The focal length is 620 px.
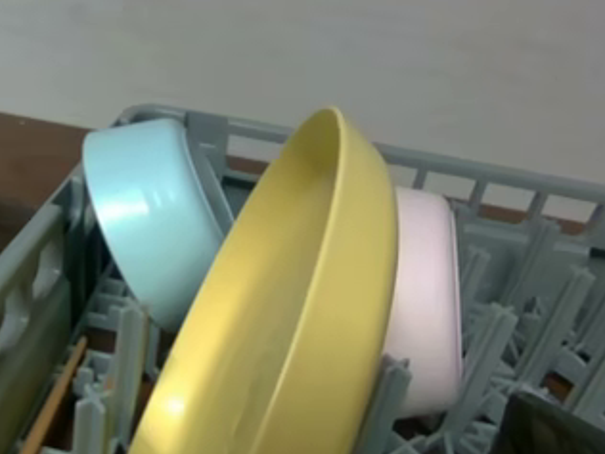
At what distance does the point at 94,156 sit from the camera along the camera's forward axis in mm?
288

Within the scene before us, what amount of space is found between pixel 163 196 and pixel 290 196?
0.068m

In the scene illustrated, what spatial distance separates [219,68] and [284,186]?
1.166ft

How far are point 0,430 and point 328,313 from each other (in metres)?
0.185

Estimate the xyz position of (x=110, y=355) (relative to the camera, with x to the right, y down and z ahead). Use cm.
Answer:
(-10.3, 6.9, 32.2)

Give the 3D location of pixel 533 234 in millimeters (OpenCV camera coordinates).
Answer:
(152, 5, 458)

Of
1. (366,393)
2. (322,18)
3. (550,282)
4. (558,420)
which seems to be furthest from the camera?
(322,18)

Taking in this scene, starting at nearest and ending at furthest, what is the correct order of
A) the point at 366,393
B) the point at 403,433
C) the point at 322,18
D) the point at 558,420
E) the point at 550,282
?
the point at 558,420, the point at 366,393, the point at 403,433, the point at 550,282, the point at 322,18

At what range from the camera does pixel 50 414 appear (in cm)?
27.2

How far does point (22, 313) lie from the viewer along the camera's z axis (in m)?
0.258

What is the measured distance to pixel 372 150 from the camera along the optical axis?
0.161 m

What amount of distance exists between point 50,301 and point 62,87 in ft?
1.186

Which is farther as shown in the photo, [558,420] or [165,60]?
[165,60]

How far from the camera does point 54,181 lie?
1.617 feet

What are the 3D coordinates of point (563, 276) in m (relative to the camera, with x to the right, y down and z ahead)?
(0.174, 0.034, 0.467)

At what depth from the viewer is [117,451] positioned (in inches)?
10.86

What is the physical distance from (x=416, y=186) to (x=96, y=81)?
32.4cm

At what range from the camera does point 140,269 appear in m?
0.279

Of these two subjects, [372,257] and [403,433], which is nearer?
[372,257]

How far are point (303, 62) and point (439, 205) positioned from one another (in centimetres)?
30.2

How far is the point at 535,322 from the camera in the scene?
0.450 meters

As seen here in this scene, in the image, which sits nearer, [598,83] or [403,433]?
[403,433]

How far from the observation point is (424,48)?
1.851ft
